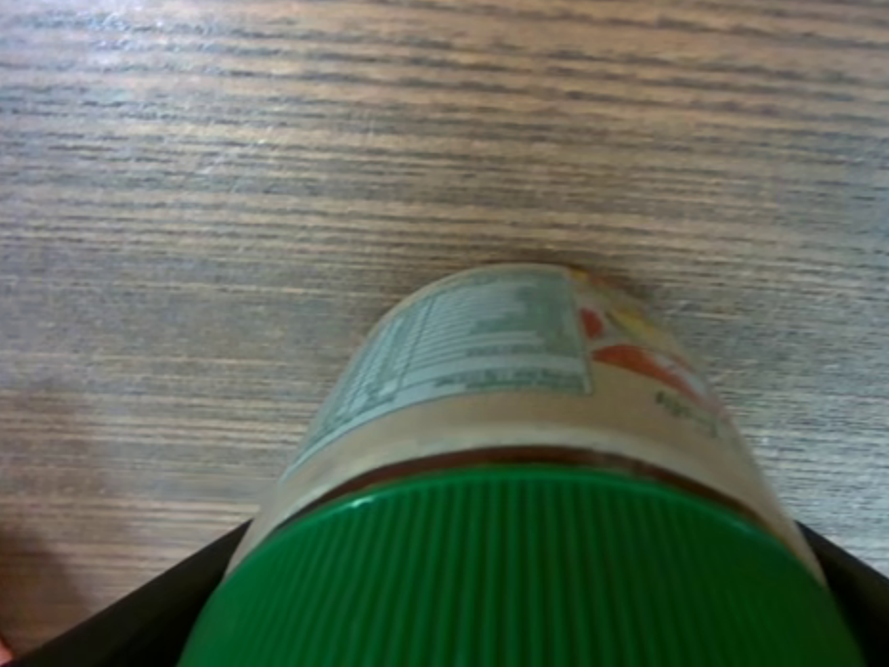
How far is the green lid from where the fingertips are?
a: 10 centimeters b: 5 centimeters c: 2 centimeters d: 22 centimeters
b
In the wrist camera, up or down from the end effector centerline, how far is the round container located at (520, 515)?
a: 4 centimeters down b: 4 centimeters up
b
Give the depth of the round container relative to the camera.
a: 10 centimeters b: 5 centimeters
b
